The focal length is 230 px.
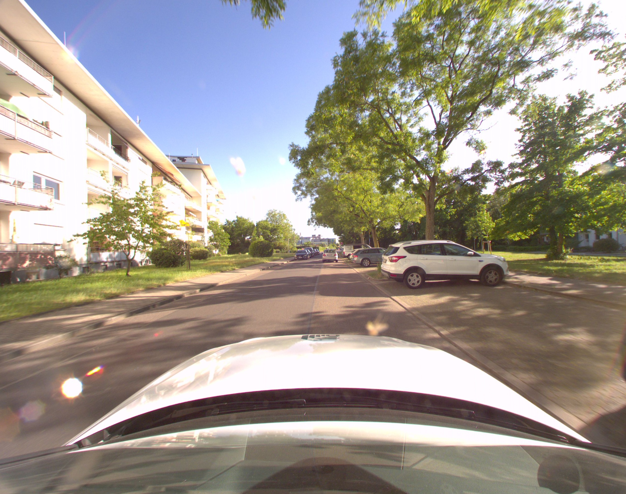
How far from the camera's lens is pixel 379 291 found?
8068 mm

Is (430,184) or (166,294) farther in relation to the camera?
(430,184)

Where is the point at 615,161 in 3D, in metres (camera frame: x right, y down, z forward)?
(14.43, -4.03, 11.34)

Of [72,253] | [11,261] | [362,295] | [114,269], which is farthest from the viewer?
[114,269]

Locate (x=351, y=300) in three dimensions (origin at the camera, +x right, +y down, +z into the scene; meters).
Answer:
(0.95, 1.53, 6.53)

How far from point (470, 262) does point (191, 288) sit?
10.5 m

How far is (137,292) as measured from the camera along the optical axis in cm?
847

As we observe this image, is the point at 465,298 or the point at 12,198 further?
the point at 12,198

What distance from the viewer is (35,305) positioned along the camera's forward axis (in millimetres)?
6126

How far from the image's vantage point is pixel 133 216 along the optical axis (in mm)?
10868

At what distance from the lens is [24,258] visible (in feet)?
33.2

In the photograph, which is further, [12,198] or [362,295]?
[12,198]

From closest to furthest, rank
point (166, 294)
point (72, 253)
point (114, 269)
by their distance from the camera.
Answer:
1. point (166, 294)
2. point (72, 253)
3. point (114, 269)

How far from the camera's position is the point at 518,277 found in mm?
9064

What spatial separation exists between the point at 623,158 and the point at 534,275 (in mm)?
8226

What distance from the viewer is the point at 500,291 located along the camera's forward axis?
7.24 m

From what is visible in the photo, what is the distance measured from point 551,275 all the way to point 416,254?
5663 millimetres

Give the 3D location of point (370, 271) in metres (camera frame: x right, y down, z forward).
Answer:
(3.29, 1.59, 14.49)

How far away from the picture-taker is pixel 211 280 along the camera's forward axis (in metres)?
11.5

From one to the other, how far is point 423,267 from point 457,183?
6.27 m

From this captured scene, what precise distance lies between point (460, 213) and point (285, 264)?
152 feet

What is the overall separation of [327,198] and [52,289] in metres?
18.6

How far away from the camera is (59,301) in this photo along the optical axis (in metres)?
6.60
